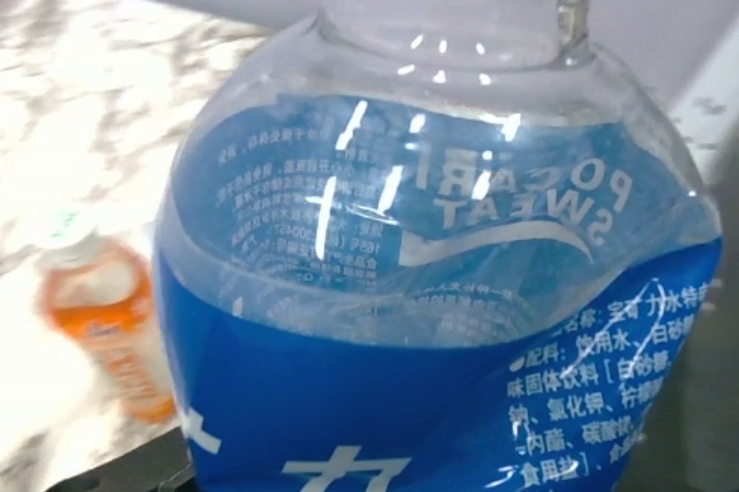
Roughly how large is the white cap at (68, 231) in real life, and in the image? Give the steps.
Actual size ≈ 3.1 cm
Edge pixels: (68, 209), (68, 267)
Size in the image = 267 - 209 = 58 px
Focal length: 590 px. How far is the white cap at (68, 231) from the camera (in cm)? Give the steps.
Depth = focal length × actual size / size in the image = 590 × 3.1 / 58 = 31.5 cm
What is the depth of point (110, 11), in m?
0.749
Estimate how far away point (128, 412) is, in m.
0.481
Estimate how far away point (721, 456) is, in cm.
52.3
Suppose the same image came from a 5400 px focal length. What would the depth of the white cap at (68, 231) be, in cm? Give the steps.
Depth = focal length × actual size / size in the image = 5400 × 3.1 / 58 = 288.6 cm
